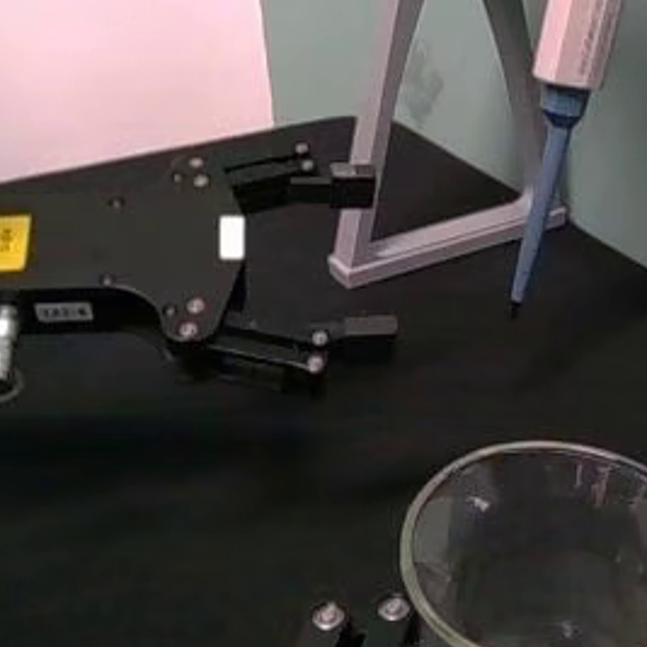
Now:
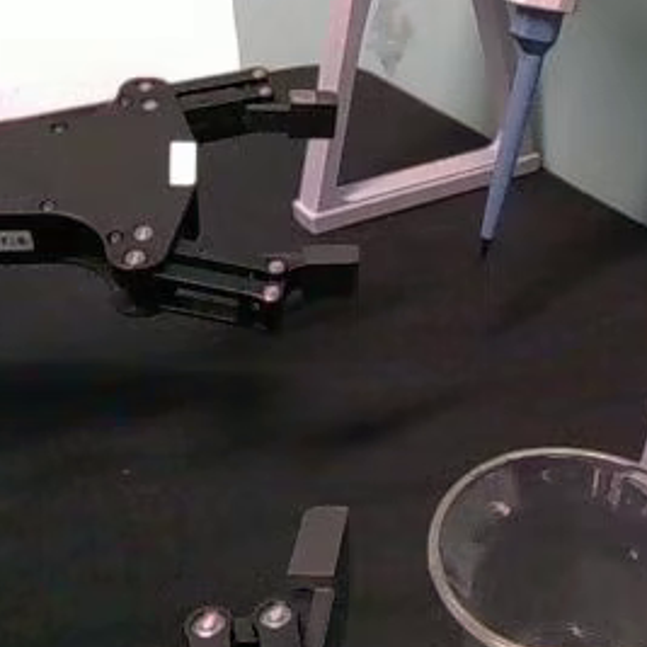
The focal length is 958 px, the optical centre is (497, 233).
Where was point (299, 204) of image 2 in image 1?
[334, 260]
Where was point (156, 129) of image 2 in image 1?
[206, 205]
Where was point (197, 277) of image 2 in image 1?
[245, 348]
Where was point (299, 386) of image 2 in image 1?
[335, 442]
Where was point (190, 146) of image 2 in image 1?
[238, 220]
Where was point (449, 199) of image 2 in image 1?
[479, 253]
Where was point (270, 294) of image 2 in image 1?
[314, 364]
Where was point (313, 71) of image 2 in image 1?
[347, 126]
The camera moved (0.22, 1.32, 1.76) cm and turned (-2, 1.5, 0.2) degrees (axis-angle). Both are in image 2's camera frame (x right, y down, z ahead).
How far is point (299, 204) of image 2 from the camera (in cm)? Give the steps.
Same point in image 1: (334, 260)
Lens distortion: small
Corrected for the turn = (334, 260) rotated by (2, -1.5, -0.2) degrees = (308, 227)
Parallax in y = 227 - 204 = 23 px
Pixels from centre = 227 - 233 = -6 px
Depth = (focal length * move down - pixels from centre * move ahead) / parallax = (958 * 1.32 - (-6) * 1.76) / 23 = (1264.56 - (-10.56)) / 23 = 1275.12 / 23 = 55.4 cm
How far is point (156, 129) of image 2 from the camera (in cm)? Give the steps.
Same point in image 1: (206, 205)
Lens distortion: small
Corrected for the turn = (206, 205) rotated by (2, -1.5, -0.2) degrees = (178, 172)
Parallax in y = 172 - 129 = 43 px
Pixels from centre = 172 - 233 = -61 px
Depth = (focal length * move down - pixels from centre * move ahead) / parallax = (958 * 1.32 - (-61) * 1.76) / 43 = (1264.56 - (-107.36)) / 43 = 1371.92 / 43 = 31.9 cm
